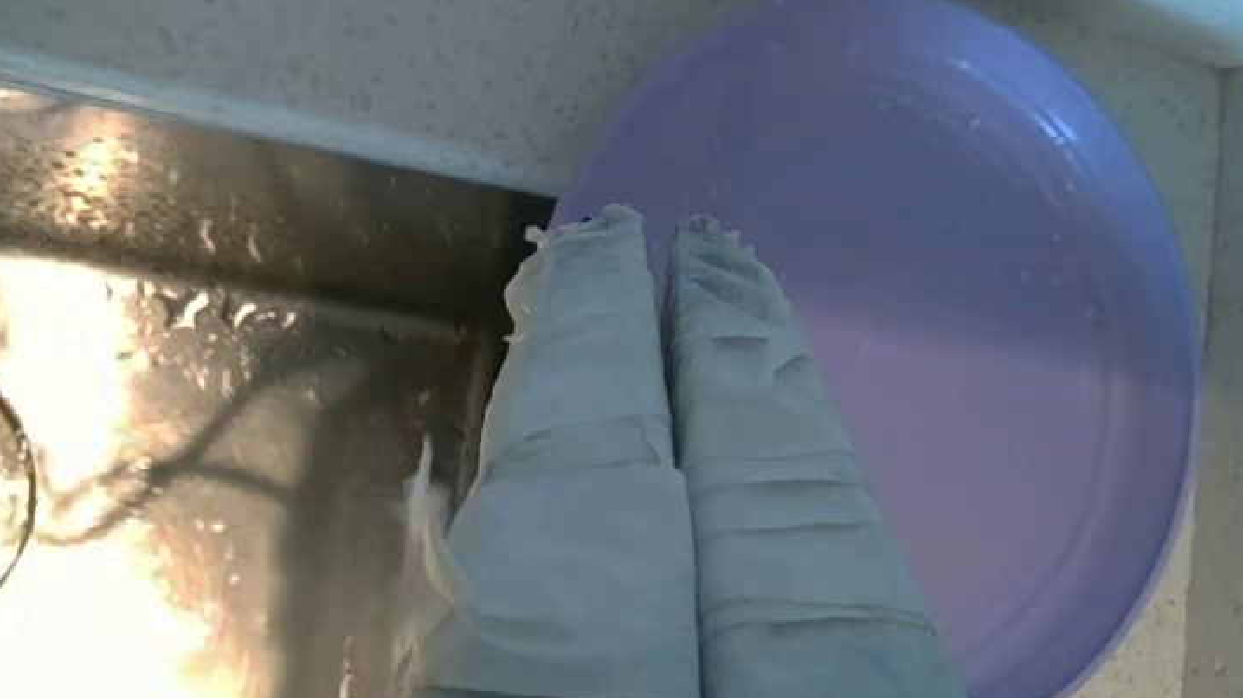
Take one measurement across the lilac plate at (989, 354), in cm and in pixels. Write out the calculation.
Real span: about 18.9 cm
Edge pixels: (717, 29), (1163, 562)
Span in pixels = sqrt((1163 - 717)^2 + (562 - 29)^2) = 695 px
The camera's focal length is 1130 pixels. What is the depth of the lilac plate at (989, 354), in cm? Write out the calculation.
Distance from the camera = focal length * real span / span in pixels = 1130 * 18.9 / 695 = 30.7 cm
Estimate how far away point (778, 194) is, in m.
0.293
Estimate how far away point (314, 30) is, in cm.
28.0
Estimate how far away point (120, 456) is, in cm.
47.1
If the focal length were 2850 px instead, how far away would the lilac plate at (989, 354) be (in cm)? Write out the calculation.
Distance from the camera = focal length * real span / span in pixels = 2850 * 18.9 / 695 = 77.5 cm
